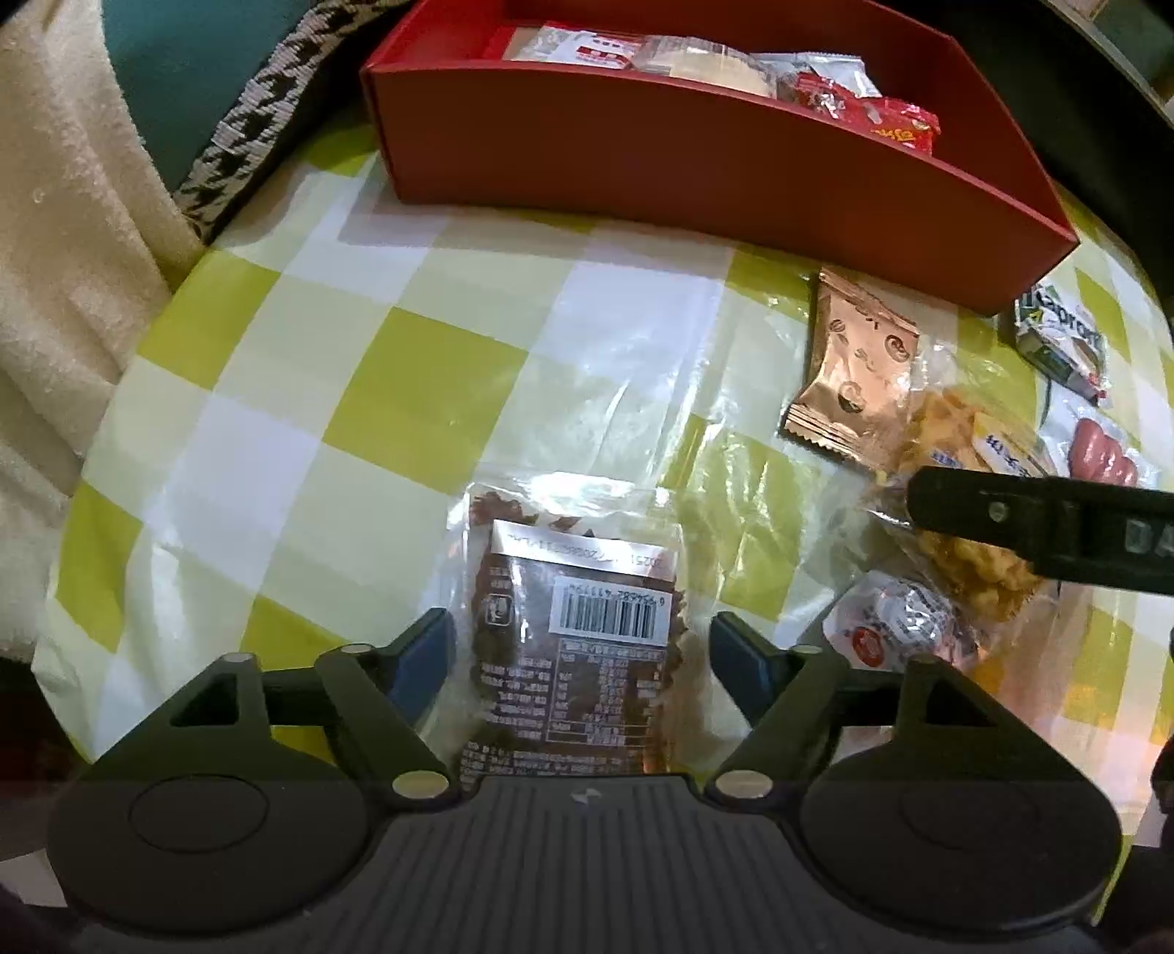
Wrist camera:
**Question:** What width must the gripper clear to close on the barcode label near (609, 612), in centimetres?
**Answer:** roughly 1.5 centimetres

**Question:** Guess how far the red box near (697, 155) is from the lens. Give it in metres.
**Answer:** roughly 0.161 metres

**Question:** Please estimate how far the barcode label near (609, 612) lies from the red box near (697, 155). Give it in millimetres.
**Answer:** roughly 154 millimetres

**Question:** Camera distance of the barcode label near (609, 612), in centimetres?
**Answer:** roughly 14.2 centimetres

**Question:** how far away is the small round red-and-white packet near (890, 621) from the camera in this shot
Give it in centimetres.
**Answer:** roughly 16.1 centimetres

